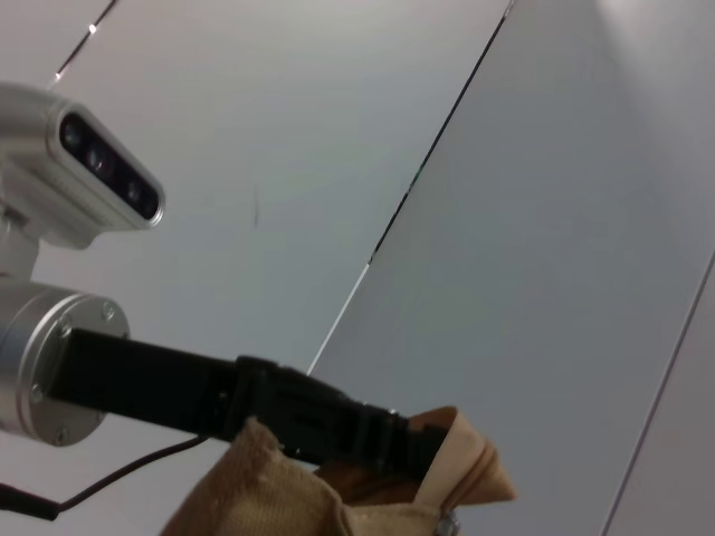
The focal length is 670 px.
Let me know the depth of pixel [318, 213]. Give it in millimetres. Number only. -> 796
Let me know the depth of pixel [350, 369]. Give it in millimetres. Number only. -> 767
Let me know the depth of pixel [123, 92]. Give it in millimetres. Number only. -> 676
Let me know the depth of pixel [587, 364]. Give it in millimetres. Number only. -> 589
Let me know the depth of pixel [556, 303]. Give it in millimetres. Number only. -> 641
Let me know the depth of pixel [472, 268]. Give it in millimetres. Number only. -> 729
